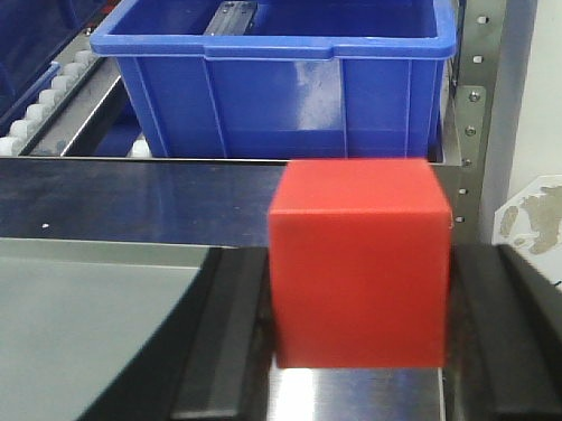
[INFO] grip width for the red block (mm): 34
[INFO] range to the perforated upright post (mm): 675
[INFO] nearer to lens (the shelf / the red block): red block
